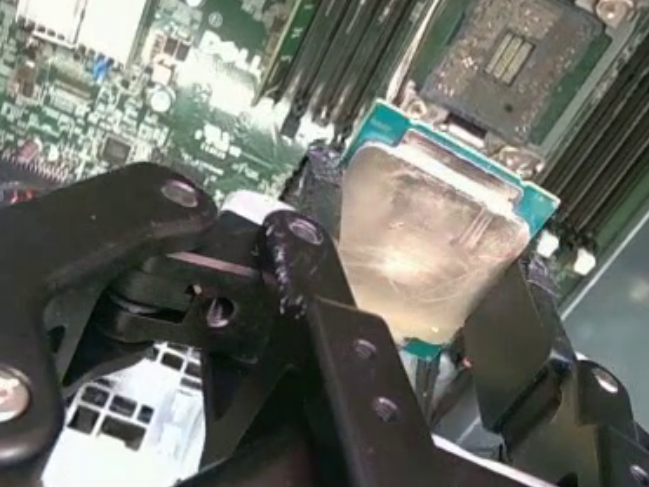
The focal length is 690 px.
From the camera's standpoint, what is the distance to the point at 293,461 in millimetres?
74

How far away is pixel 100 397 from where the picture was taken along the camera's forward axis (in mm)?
319

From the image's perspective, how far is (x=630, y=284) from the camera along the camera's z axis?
29.4 cm

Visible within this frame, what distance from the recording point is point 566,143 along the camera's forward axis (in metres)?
0.29

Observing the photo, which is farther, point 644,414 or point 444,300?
point 644,414

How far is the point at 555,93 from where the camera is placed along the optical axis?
28.3 cm

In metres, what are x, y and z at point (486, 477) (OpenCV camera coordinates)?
(0.021, 0.030, 0.085)

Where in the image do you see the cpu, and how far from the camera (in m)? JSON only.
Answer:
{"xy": [432, 233], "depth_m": 0.144}

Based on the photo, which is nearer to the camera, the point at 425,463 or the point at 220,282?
the point at 425,463

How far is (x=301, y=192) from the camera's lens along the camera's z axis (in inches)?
5.23

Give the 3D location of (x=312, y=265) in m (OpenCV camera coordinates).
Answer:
(-0.002, 0.003, 0.106)

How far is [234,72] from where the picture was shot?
29.1 centimetres

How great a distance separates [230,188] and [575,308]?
0.17 metres

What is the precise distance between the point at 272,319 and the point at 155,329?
0.056 feet

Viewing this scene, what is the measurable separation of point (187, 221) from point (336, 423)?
41 mm

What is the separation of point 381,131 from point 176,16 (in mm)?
174

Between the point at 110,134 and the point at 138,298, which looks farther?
the point at 110,134

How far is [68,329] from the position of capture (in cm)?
8.8
